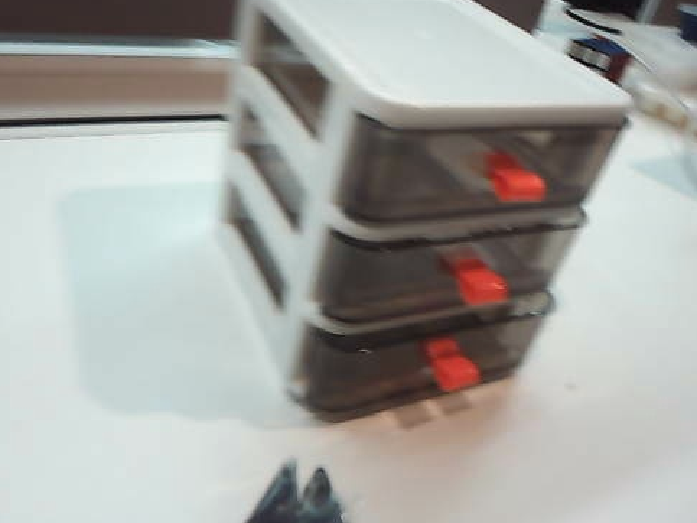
Operator: Would the drawer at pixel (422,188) remain out ahead of the end effector after it moves 260 millimeters forward?
1) No
2) Yes
Robot: 1)
Operator: How should I move, left or right, to get my gripper in line with the drawer?
1) right
2) left
Robot: 1)
